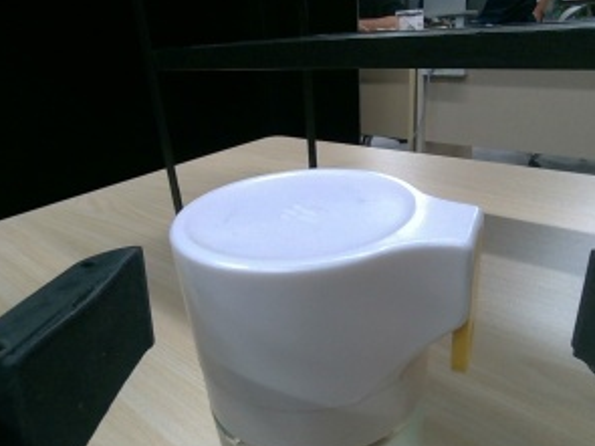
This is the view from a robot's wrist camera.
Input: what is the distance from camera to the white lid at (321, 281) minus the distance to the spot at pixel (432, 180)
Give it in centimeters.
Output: Roughly -48.4 centimeters
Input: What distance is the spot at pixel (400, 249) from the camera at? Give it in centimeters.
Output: Roughly 8.1 centimeters
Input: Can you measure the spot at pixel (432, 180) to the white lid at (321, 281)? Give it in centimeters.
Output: Roughly 51.8 centimeters
